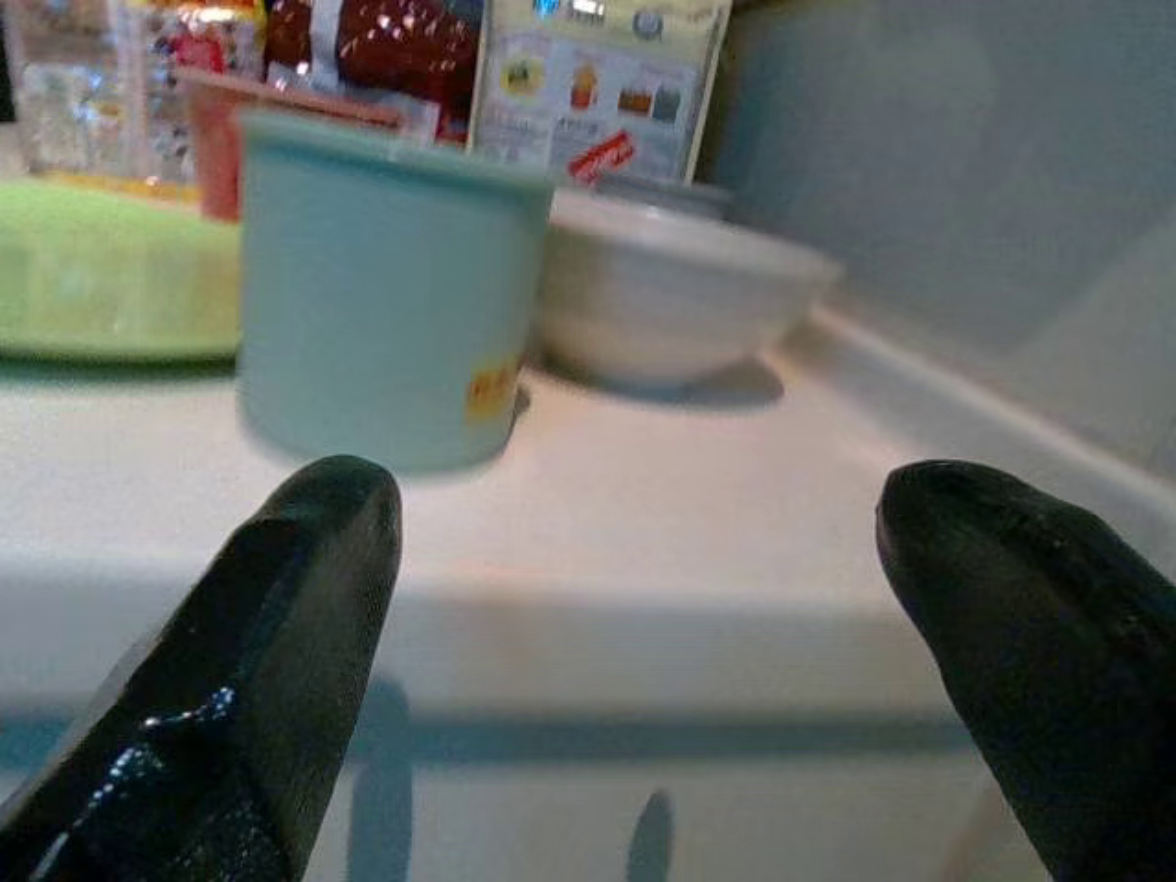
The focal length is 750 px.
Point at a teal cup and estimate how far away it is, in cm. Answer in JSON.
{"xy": [394, 252], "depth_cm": 17.5}
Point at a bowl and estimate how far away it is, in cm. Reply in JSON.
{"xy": [658, 298], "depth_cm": 26.6}
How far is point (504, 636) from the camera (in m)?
0.166
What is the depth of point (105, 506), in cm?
16.0
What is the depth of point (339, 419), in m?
0.192
